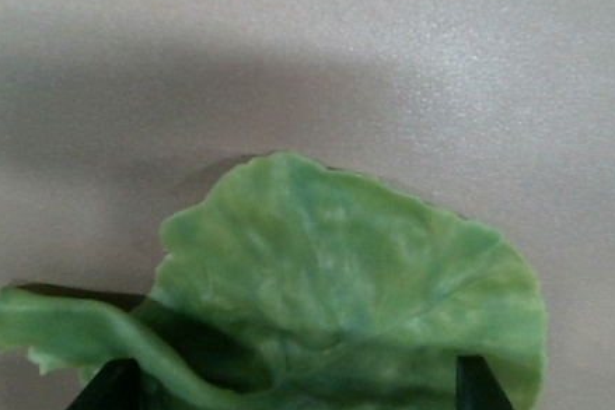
How far is the crinkled green lettuce at (304, 323) displaced sideways from the gripper fingers (millimetres)? Answer: From here, 3 millimetres to the right.
Tell me the up/down offset of the crinkled green lettuce at (304, 323) relative to the end effector's line of sight in the wrist image. Use millimetres. Answer: Go 23 millimetres up.
In this picture, how far from the camera is the crinkled green lettuce at (304, 323) (millimetres)? Answer: Looks like 137 millimetres.
